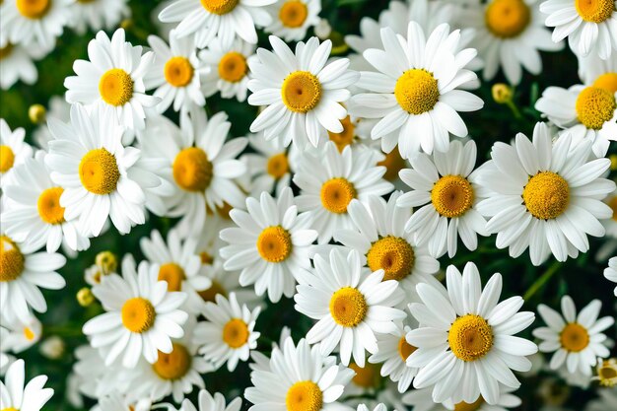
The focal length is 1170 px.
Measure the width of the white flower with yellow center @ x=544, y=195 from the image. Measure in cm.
That'd be about 4.0cm.
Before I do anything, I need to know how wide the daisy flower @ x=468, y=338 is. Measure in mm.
I'd say 40mm.
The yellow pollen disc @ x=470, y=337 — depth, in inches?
Approximately 13.5in.
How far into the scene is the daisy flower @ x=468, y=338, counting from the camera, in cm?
34.2cm, roughly.
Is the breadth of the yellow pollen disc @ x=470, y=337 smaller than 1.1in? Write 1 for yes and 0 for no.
1
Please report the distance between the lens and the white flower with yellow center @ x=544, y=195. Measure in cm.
The white flower with yellow center @ x=544, y=195 sits about 33.9cm away.
